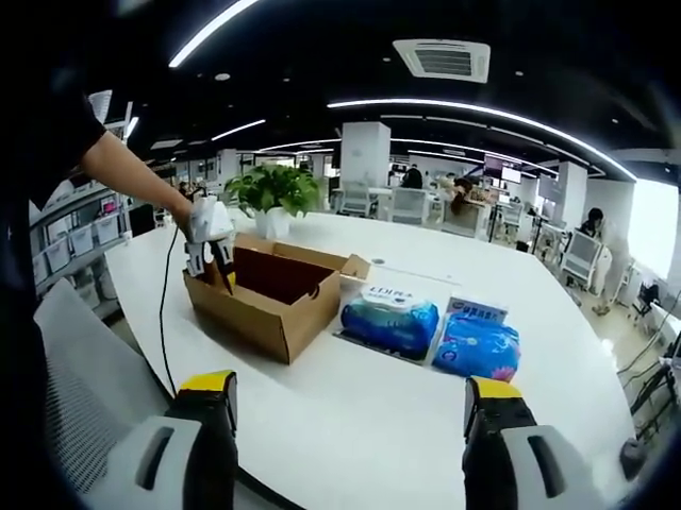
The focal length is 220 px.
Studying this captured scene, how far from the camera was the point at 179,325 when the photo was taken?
0.34 m

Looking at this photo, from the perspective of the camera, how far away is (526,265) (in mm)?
733

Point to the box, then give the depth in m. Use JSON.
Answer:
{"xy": [271, 298], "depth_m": 0.457}

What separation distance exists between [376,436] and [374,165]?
5.75 metres

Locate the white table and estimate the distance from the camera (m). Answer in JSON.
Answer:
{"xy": [352, 393], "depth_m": 0.259}

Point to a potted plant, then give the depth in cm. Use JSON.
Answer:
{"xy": [279, 191], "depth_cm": 75.0}

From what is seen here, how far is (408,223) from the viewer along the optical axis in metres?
2.79

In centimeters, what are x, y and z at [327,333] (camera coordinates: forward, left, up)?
(36.8, 4.0, -10.0)

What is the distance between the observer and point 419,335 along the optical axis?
307mm

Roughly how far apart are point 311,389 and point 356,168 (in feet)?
19.18

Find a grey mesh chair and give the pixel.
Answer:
(75,372)

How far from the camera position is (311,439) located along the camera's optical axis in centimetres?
19.4

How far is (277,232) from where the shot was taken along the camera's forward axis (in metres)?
0.85

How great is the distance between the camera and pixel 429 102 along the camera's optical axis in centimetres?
311.5

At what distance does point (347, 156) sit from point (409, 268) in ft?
18.36

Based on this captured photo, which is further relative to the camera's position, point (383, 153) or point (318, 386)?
point (383, 153)

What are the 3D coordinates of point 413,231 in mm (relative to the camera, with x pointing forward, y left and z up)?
(1067, -307, 209)

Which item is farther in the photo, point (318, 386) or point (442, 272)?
point (442, 272)

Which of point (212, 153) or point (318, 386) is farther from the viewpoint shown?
point (212, 153)

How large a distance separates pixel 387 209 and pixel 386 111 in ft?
10.63

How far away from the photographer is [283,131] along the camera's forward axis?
4.80 metres

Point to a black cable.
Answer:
(162, 310)
